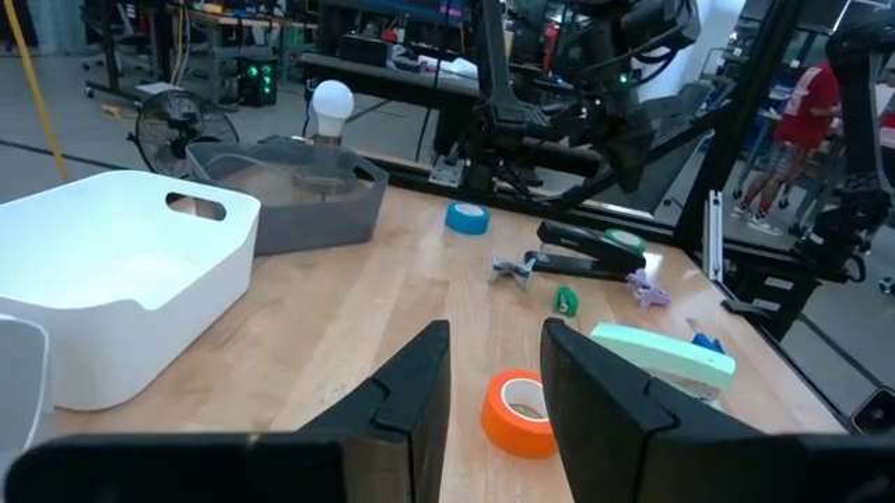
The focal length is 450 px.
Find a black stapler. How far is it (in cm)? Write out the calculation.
Position in the image: (617, 260)
Opposite edges: (582, 276), (590, 230)
Size in the image = √((590 - 582)² + (276 - 230)²) = 47 px
True size ≈ 5.8 cm
Depth = focal length · true size / size in the image = 450 · 5.8 / 47 = 55.5 cm
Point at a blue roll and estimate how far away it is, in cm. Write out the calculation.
Position in the image: (467, 217)
Opposite edges: (446, 213), (488, 224)
Size in the image = √((488 - 446)² + (224 - 213)²) = 43 px
True size ≈ 6.1 cm
Depth = focal length · true size / size in the image = 450 · 6.1 / 43 = 63.8 cm
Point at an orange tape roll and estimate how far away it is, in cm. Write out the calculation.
Position in the image: (513, 410)
Opposite edges: (504, 371), (524, 457)
Size in the image = √((524 - 504)² + (457 - 371)²) = 88 px
True size ≈ 6.1 cm
Depth = focal length · true size / size in the image = 450 · 6.1 / 88 = 31.2 cm
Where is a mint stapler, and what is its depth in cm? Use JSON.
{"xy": [685, 363], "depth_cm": 36.2}
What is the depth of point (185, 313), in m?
0.311
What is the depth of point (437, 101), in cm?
99.4
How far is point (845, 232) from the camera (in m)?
0.727
